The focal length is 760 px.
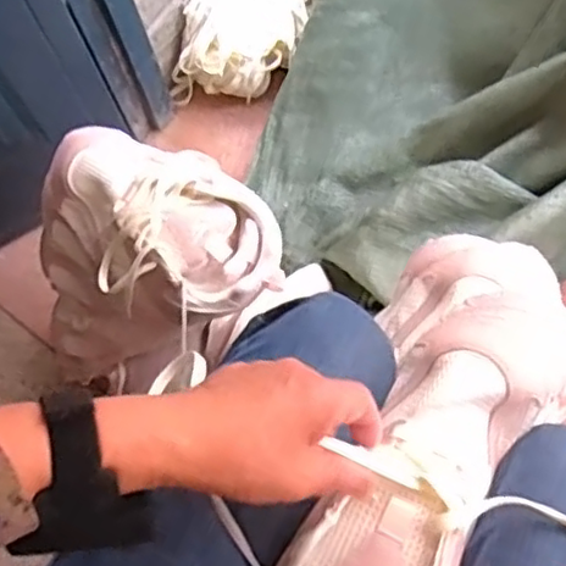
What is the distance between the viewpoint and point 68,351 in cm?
86.2

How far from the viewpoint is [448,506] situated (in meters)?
0.420

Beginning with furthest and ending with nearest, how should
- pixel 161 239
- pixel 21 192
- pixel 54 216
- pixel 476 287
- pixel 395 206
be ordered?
pixel 21 192 → pixel 395 206 → pixel 54 216 → pixel 161 239 → pixel 476 287

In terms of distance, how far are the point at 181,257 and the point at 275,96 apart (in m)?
0.435

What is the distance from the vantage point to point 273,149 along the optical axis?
3.333ft

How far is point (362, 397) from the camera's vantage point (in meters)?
0.399

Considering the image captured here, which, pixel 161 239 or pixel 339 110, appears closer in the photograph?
pixel 161 239

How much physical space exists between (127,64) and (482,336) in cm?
63.3

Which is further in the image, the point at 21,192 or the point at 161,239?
the point at 21,192

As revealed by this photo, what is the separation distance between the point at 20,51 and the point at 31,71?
0.098 feet

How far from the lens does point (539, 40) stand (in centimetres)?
82.8

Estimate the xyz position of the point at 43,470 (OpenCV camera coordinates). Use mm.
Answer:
(-98, 76, 312)

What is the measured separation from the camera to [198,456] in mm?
339

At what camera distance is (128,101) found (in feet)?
3.210

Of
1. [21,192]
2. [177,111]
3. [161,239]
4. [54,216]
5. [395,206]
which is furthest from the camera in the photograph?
[177,111]

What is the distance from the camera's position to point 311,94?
98.8cm

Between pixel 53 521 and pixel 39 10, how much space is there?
0.581m

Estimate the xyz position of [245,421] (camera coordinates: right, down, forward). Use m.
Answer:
(-0.017, 0.063, 0.352)

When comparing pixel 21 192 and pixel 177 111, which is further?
pixel 177 111

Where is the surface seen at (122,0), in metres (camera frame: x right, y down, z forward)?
(-0.183, -0.322, 0.856)

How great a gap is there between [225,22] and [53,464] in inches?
32.01

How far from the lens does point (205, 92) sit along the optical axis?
1.067m

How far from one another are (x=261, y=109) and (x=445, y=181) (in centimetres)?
32.0
